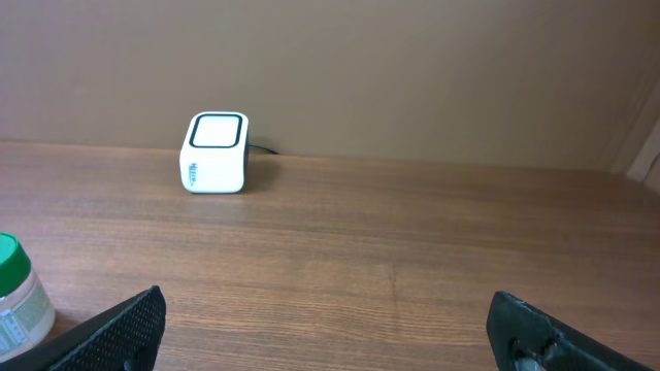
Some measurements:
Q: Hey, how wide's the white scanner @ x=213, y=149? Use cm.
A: 9.1 centimetres
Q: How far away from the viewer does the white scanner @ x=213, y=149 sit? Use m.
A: 0.480 metres
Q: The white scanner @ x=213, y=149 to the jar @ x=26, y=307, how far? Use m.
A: 0.284 metres
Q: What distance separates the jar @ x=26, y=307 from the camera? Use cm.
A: 23.7 centimetres
